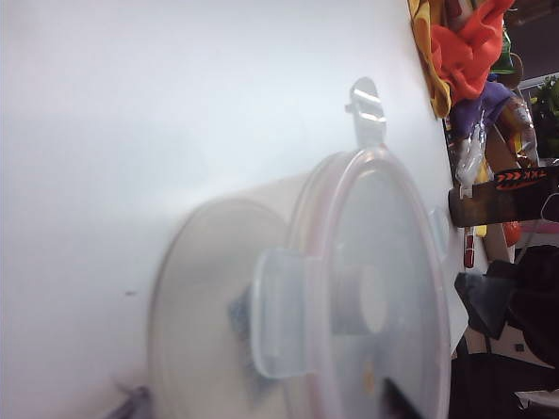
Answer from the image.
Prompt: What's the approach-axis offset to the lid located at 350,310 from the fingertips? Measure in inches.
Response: 3.3

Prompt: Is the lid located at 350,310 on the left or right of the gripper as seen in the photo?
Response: right

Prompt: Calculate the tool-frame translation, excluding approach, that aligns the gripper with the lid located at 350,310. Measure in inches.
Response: right: 1.1, down: 1.8

